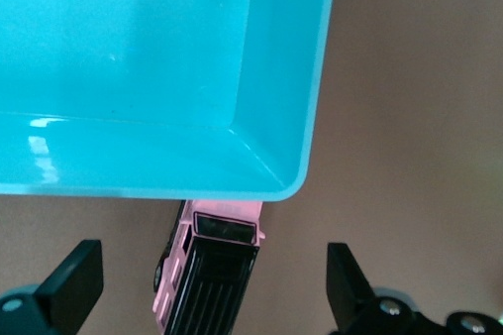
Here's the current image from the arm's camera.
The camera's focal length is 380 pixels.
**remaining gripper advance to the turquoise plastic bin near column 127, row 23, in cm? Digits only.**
8.6

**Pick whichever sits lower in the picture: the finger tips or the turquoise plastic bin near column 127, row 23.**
the finger tips

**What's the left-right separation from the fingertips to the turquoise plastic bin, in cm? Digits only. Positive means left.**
6.0

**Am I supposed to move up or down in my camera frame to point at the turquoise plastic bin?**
up

